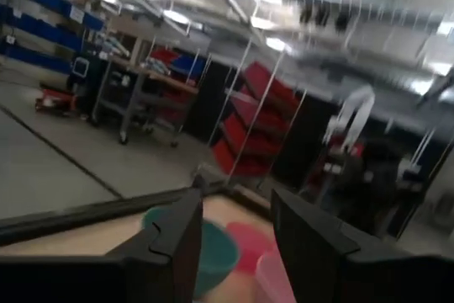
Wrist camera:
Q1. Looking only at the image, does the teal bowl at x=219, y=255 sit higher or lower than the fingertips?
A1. The teal bowl at x=219, y=255 is lower in the image.

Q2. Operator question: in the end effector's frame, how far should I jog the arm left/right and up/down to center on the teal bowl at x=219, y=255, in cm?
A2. It's 0.4 centimeters left and 23.9 centimeters down.

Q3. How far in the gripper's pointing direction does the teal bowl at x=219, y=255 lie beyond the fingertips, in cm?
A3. It's 24.9 centimeters.

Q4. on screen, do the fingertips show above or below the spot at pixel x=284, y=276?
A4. The fingertips appear above the spot at pixel x=284, y=276 in the camera image.

